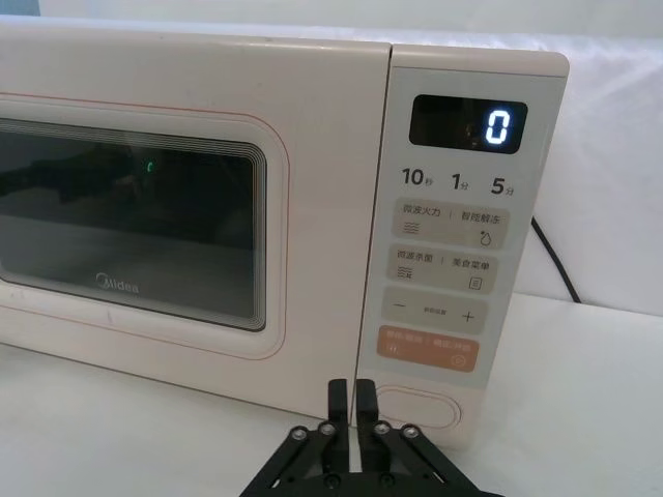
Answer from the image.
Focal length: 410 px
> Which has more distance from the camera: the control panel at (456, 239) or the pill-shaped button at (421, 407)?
pill-shaped button
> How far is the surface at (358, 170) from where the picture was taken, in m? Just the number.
0.219
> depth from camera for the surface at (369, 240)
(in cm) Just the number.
23.1
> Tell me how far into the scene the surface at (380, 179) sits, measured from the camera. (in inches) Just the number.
8.6
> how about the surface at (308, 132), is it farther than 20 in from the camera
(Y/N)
N
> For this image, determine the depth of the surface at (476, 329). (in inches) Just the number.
9.3
